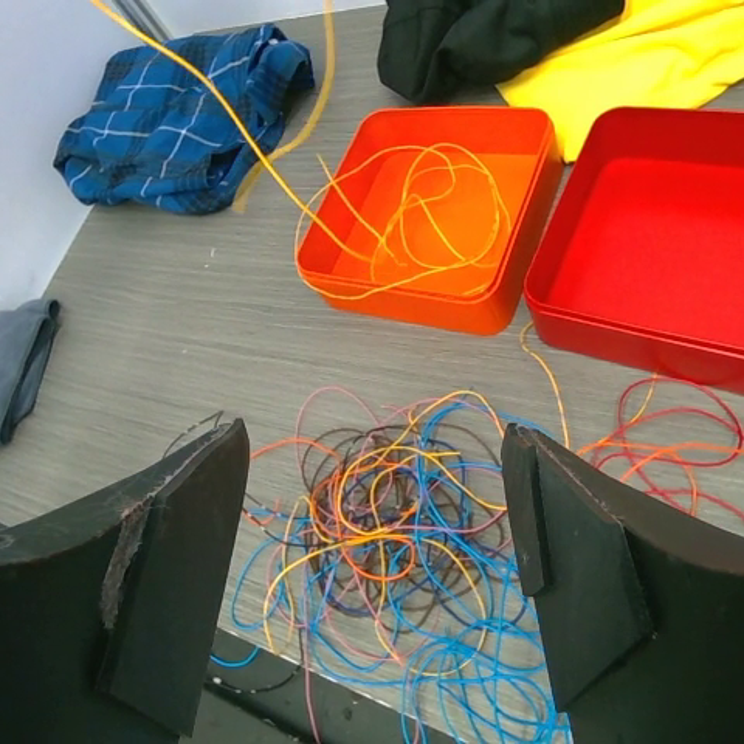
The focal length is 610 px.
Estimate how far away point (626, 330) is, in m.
0.386
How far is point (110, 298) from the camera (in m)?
0.687
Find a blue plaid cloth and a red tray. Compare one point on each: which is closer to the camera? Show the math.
Blue plaid cloth: pixel (155, 143), depth ≈ 69.7 cm
Red tray: pixel (696, 251), depth ≈ 44.6 cm
Depths: 44.6 < 69.7
Answer: red tray
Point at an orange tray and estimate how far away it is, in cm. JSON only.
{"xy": [471, 298], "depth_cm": 44.0}
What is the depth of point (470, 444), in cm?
45.2
